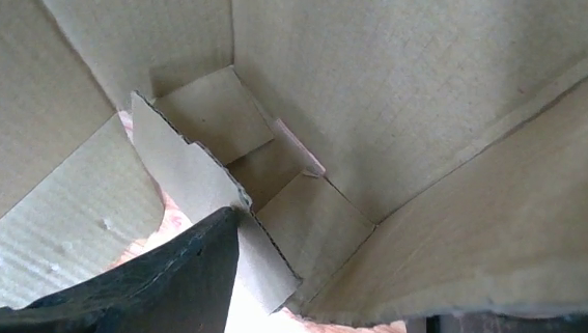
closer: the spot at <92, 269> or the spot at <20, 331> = the spot at <20, 331>
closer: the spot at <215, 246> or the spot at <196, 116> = the spot at <215, 246>
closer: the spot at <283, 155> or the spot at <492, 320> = the spot at <492, 320>
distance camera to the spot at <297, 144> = 17.9 cm
